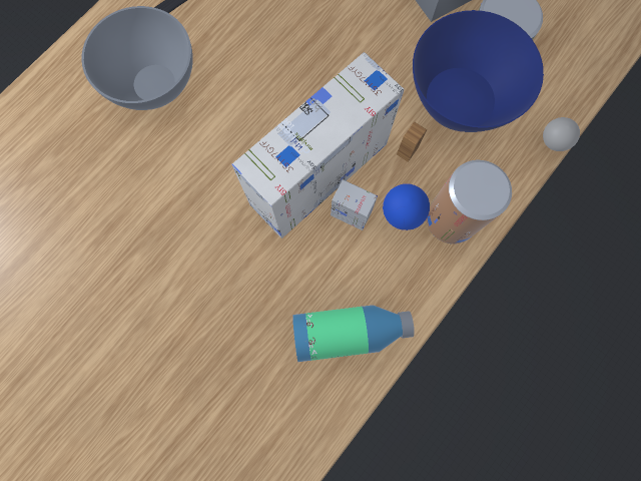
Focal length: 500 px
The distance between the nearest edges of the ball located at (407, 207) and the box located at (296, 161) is 2.1 inches.
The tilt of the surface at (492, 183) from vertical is 90°.
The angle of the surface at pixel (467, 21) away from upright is 16°.
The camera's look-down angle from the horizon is 77°.
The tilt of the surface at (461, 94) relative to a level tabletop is 0°.
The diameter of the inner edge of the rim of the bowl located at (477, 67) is 6.1 inches.
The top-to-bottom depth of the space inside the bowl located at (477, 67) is 2.9 inches.
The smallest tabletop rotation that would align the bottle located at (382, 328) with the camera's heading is 82°.
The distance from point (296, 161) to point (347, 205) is 3.8 inches.
